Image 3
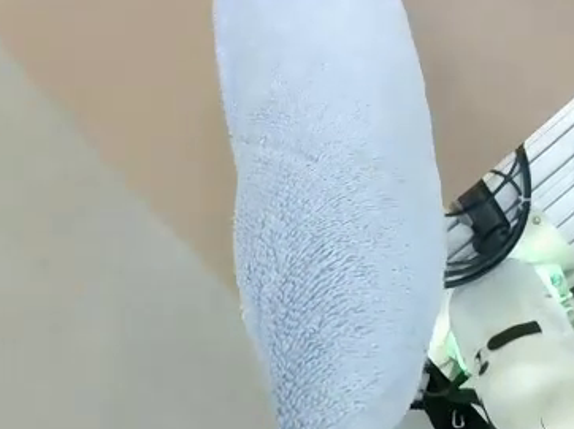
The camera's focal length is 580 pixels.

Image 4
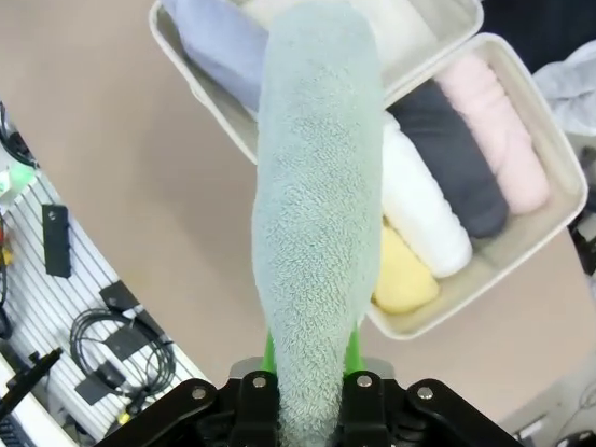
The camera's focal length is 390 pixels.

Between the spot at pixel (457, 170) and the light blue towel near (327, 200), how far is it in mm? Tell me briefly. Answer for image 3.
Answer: Straight line: 441 mm.
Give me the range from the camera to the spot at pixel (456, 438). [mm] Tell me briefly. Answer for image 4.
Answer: About 79 mm from the camera.
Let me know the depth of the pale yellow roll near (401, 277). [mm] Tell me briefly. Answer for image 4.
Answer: Somewhere near 431 mm.
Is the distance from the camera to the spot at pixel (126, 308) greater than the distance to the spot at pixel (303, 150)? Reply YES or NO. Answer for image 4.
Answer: YES.
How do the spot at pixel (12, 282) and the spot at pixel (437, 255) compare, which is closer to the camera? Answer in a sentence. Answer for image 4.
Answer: That's the spot at pixel (437, 255).
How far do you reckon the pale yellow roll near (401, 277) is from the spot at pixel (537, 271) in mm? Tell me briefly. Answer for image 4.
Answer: 263 mm
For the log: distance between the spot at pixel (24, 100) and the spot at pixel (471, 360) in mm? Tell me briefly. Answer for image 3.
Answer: Best guess: 1401 mm.
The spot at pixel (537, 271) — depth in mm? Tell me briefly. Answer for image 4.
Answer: 518 mm, roughly.
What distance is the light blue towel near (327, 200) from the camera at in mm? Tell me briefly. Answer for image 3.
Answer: About 140 mm.
